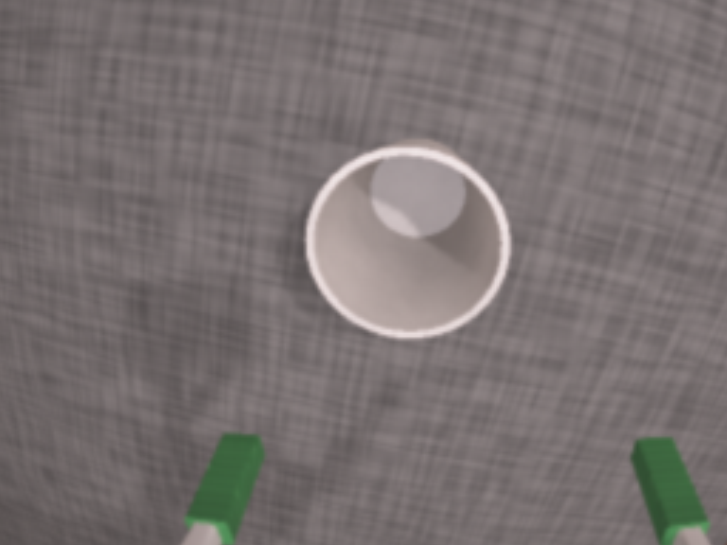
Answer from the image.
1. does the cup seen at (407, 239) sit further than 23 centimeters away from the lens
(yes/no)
yes
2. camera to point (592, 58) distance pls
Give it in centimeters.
25.0 centimeters
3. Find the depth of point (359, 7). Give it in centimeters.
25.7 centimeters
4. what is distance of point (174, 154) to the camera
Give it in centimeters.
30.1 centimeters
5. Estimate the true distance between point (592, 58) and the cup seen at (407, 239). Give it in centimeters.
13.3 centimeters
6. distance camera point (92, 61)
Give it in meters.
0.285 meters
